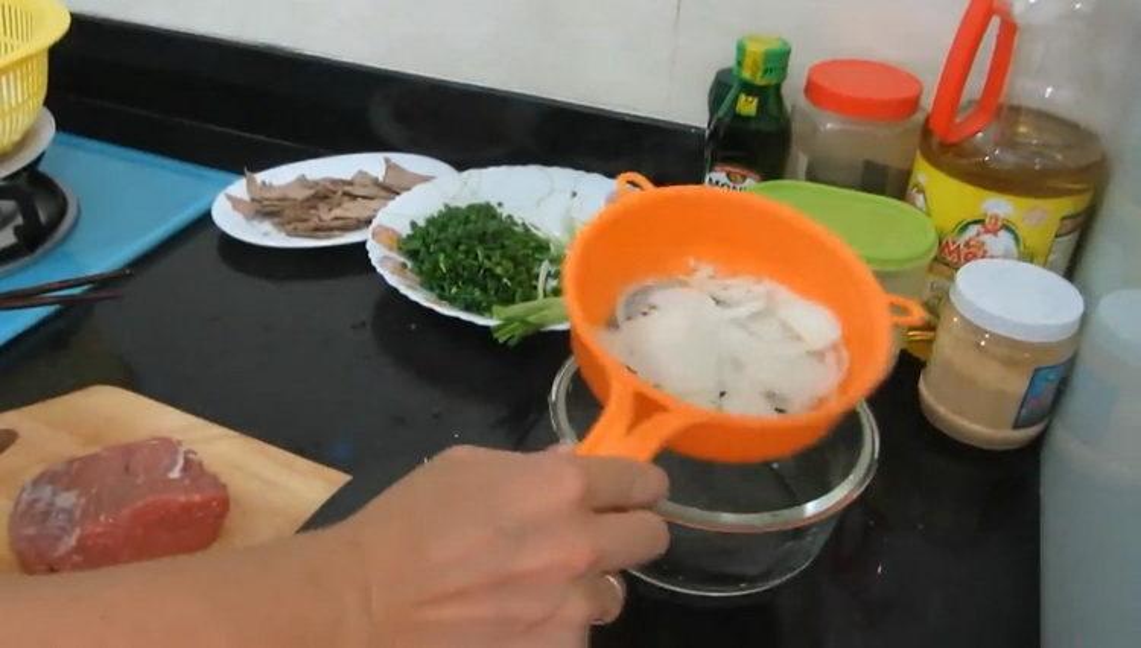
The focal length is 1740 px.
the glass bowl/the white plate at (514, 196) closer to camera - The glass bowl.
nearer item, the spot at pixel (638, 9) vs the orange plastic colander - The orange plastic colander.
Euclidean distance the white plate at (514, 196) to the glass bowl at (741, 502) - 0.387 m.
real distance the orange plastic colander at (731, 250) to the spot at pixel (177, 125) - 0.634 m.
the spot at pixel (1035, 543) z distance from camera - 1.096 m.
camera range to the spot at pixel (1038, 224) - 1.143 m.
